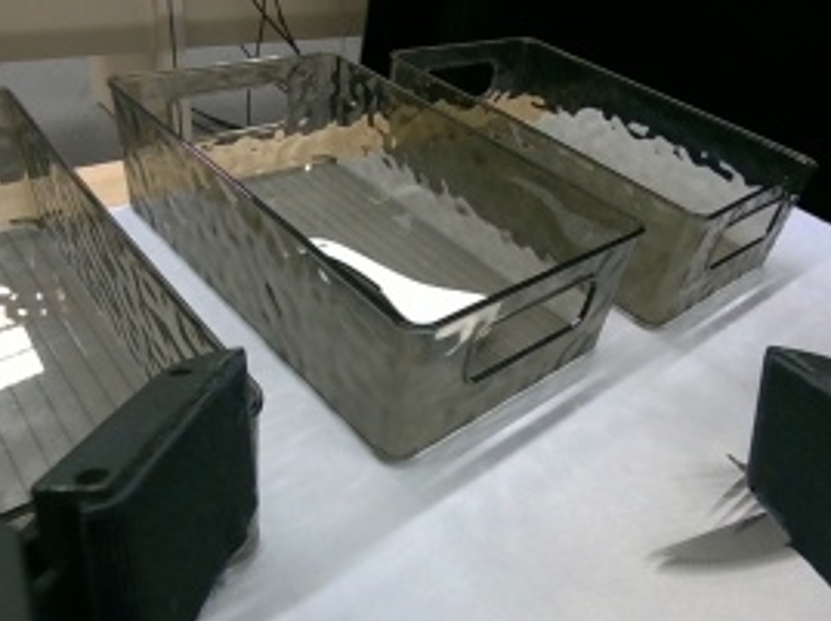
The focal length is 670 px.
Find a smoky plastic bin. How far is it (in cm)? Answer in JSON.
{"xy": [415, 264], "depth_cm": 40.3}
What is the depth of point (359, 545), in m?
0.252
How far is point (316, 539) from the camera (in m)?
0.251
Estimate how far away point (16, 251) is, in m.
0.349
